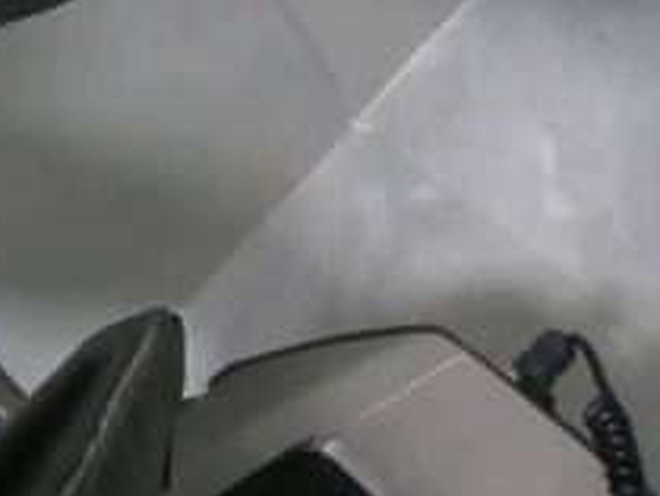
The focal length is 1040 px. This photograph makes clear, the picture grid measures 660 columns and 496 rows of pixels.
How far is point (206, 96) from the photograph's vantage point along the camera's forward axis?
87.9cm

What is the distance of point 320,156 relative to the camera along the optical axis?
3.230 feet

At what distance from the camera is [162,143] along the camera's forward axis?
88.0cm

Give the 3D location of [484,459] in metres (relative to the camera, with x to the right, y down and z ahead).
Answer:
(0.102, 0.139, 0.668)

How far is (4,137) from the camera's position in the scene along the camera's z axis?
0.810 m

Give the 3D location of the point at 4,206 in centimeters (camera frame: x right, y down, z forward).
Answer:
(-23.7, -2.8, 84.1)

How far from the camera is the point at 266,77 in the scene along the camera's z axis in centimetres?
90.3

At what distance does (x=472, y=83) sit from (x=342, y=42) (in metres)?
0.129

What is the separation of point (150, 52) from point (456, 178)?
27.9 cm

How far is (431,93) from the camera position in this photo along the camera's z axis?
0.987 meters

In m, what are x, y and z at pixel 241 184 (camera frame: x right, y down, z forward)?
(-0.071, -0.053, 0.947)

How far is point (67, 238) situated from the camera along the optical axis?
0.882 m

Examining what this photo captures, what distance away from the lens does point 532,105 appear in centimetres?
93.5

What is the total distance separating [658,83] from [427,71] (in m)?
0.221

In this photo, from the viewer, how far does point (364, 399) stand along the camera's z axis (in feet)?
2.355
